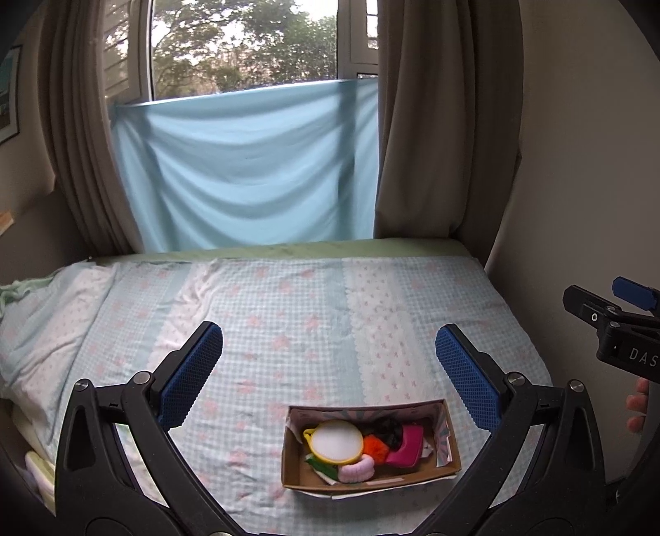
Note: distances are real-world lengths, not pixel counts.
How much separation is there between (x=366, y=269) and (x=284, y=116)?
662mm

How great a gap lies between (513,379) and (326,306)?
67.8 cm

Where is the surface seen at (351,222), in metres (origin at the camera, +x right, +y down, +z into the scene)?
(0.102, -0.147, 1.189)

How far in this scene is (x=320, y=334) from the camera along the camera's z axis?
0.655 metres

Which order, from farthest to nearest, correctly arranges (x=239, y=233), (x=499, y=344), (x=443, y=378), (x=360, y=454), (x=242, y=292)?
1. (x=239, y=233)
2. (x=242, y=292)
3. (x=499, y=344)
4. (x=443, y=378)
5. (x=360, y=454)

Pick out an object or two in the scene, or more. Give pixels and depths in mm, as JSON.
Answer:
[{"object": "green sheet", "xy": [288, 248], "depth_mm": 953}, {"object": "bed", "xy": [288, 322], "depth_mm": 684}]

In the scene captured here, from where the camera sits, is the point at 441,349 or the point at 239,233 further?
the point at 239,233

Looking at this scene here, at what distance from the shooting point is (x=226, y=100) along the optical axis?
2.682ft

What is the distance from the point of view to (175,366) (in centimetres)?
7.5

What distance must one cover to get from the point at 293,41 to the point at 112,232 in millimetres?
1147

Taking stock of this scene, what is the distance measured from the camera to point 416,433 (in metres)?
0.388

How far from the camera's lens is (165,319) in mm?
668

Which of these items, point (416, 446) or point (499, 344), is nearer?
point (416, 446)

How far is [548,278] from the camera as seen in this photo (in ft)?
2.115

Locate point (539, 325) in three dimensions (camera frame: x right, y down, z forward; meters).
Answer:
(0.765, 0.264, 0.666)

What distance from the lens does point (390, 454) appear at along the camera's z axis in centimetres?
36.2

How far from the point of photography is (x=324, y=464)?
13.79 inches

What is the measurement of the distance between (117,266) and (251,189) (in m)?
0.719
